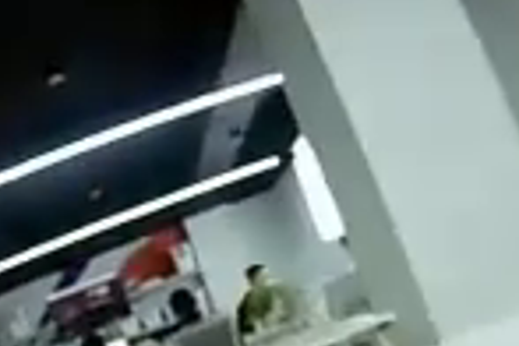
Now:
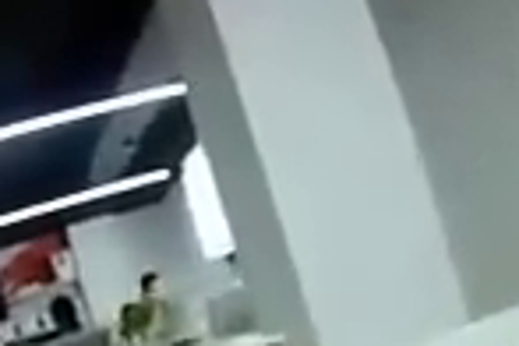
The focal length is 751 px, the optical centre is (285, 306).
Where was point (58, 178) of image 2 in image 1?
[168, 174]
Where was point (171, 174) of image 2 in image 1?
[281, 161]
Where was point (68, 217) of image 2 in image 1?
[183, 210]
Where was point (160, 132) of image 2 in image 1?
[265, 121]
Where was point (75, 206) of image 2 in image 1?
[188, 200]
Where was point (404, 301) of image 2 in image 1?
[511, 272]
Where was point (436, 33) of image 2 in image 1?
[518, 4]
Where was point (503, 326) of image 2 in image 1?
out of view
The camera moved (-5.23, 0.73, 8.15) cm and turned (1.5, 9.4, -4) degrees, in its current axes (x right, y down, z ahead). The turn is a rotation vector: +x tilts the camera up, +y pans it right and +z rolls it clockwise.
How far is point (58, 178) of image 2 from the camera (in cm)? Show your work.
Same point in image 1: (168, 174)
Lens distortion: too large to triangulate
Estimated depth ≈ 507.4 cm
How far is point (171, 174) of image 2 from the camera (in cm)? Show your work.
Same point in image 1: (281, 161)
Lens distortion: small
Corrected for the turn = (281, 161) rotated by (-1.5, -9.4, 4) degrees = (167, 175)
Parallax in x = 167 − 171 = -4 px, too small to triangulate
Estimated depth ≈ 518.7 cm
